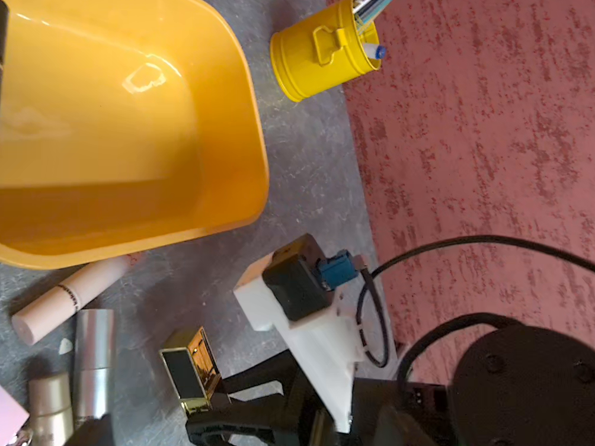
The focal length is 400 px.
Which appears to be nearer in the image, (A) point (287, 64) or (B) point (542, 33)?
(A) point (287, 64)

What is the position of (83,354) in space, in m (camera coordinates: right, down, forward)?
(-0.126, 0.072, 0.222)

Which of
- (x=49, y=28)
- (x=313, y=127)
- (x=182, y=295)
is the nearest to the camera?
(x=49, y=28)

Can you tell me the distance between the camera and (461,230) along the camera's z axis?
0.762 m

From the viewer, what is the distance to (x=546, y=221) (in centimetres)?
70.5

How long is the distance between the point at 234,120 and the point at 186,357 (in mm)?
189

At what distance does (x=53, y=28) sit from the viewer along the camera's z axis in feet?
0.793

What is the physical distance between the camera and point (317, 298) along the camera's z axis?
21.0cm

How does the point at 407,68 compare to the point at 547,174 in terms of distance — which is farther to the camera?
the point at 407,68

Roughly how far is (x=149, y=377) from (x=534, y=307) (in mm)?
670

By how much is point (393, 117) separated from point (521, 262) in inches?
12.64

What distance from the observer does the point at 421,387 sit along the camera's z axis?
237 millimetres

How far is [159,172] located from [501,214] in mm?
617

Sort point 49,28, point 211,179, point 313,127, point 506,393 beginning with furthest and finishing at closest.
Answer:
point 313,127
point 211,179
point 49,28
point 506,393

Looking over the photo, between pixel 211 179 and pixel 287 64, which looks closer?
pixel 211 179

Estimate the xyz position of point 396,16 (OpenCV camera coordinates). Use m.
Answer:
(0.180, -0.361, 0.764)

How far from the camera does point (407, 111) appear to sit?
775mm

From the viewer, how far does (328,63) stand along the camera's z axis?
486 mm

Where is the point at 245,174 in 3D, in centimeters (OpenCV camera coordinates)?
(-4.7, -4.0, 34.2)

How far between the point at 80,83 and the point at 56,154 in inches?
2.12

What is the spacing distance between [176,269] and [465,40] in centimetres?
64.8

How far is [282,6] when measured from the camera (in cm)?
58.1

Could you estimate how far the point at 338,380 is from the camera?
216 mm
